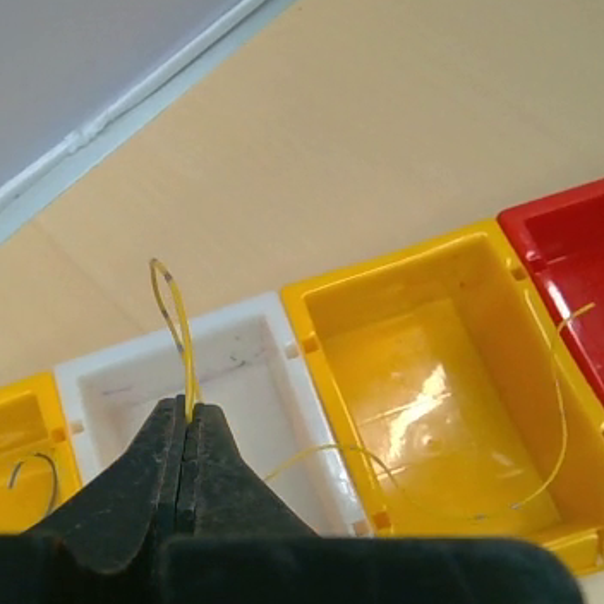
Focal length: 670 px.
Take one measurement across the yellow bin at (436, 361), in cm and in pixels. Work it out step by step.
True span ≈ 11.8 cm
Edge pixels: (349, 466), (578, 374)
Span in the image = √((578 − 349)² + (466 − 374)²) = 247 px
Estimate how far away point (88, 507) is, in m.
0.09
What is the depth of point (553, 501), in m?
0.36
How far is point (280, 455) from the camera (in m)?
0.39
